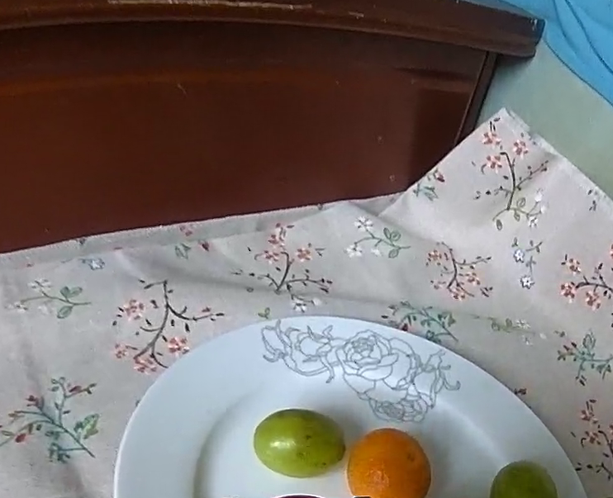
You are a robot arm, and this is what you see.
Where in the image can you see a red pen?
This image doesn't seem to have a red pen in it.

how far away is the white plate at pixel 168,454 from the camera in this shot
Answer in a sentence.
The estimated depth of the white plate at pixel 168,454 from the camera is 221 mm.

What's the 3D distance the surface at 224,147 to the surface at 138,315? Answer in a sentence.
Taking depth into account, the surface at 224,147 and the surface at 138,315 are 105 mm apart.

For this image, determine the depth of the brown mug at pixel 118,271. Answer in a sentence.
This image doesn't seem to have a brown mug in it.

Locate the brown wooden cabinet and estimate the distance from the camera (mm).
101,125, 287 mm

